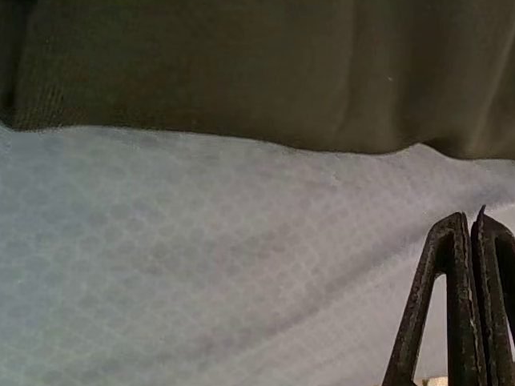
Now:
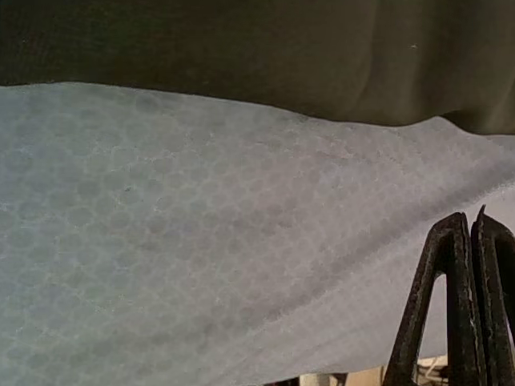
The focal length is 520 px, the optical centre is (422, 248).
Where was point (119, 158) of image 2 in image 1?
[124, 191]
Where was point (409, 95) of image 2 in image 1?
[388, 125]
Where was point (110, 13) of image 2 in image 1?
[110, 67]
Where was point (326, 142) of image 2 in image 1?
[315, 172]
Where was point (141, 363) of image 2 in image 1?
[146, 381]
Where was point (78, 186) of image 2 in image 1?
[87, 217]
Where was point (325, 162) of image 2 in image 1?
[315, 190]
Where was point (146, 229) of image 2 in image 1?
[149, 255]
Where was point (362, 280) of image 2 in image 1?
[356, 301]
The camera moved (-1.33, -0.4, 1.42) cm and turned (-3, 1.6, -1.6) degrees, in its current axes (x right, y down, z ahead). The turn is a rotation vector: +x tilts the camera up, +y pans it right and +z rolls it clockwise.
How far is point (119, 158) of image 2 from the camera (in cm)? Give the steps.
Same point in image 1: (124, 191)
Lens distortion: small
Corrected for the turn = (124, 191) rotated by (3, -1.6, 1.6) degrees = (104, 153)
Disparity in x = 104 − 119 = -15 px
Pixels from centre = 104 − 422 = -318 px
Depth = (focal length × move right − pixels from centre × move ahead) ÷ disparity = (520 × (-1.33) − (-318) × 1.42) ÷ (-15) = (-691.6 − (-451.56)) ÷ (-15) = -240.04 ÷ (-15) = 16.0 cm
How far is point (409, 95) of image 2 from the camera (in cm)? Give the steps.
Same point in image 1: (388, 125)
Lens distortion: small
Corrected for the turn = (388, 125) rotated by (3, -1.6, 1.6) degrees = (377, 94)
Disparity in x = 377 − 409 = -32 px
Pixels from centre = 377 − 422 = -45 px
Depth = (focal length × move right − pixels from centre × move ahead) ÷ disparity = (520 × (-1.33) − (-45) × 1.42) ÷ (-32) = (-691.6 − (-63.9)) ÷ (-32) = -627.7 ÷ (-32) = 19.6 cm
